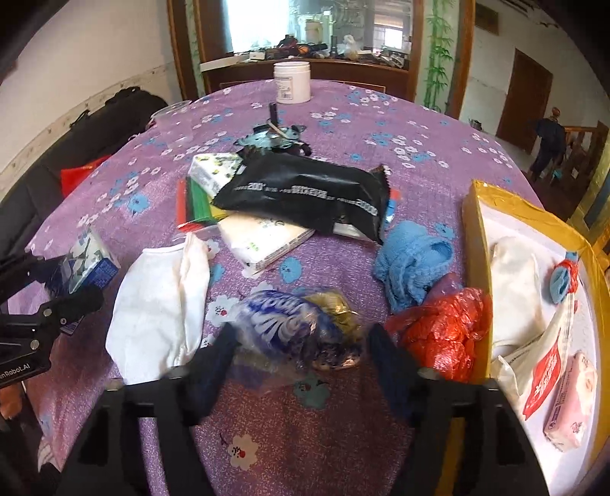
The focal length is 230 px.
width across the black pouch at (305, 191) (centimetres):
5.0
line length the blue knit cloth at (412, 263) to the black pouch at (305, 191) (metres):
0.085
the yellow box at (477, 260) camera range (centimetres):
14.1
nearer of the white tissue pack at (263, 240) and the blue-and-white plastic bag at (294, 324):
blue-and-white plastic bag
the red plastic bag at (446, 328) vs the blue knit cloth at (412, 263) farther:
blue knit cloth
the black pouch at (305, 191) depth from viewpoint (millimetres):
156
